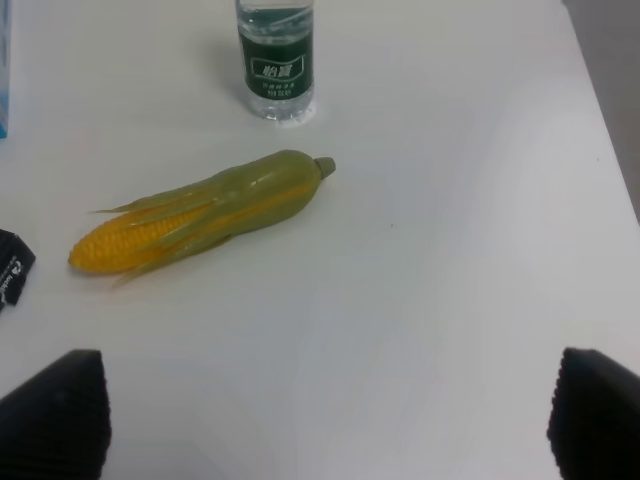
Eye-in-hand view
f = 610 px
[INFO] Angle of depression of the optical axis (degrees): 54
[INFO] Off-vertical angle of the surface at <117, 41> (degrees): 90
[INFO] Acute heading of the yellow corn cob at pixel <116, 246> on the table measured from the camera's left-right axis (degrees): 21
